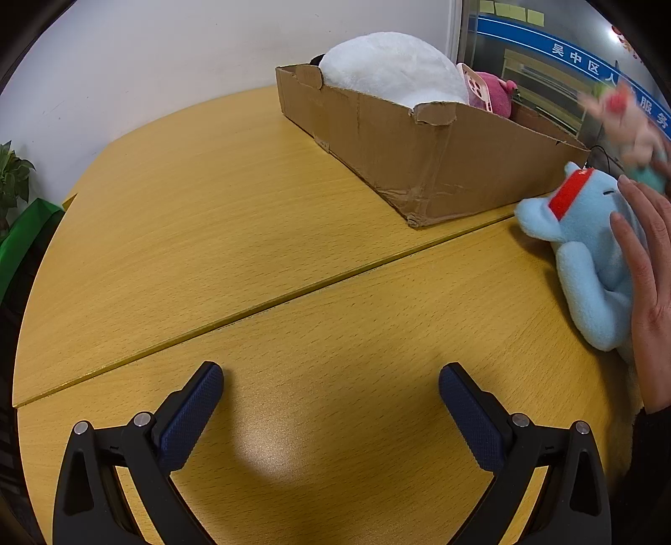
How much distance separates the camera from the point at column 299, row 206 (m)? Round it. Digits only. 0.18
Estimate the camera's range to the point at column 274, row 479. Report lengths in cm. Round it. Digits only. 8
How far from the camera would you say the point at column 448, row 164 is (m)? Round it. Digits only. 0.13
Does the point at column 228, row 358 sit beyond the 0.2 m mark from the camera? no
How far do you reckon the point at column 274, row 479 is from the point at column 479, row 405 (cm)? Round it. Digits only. 9
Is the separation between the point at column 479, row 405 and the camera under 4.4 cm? no
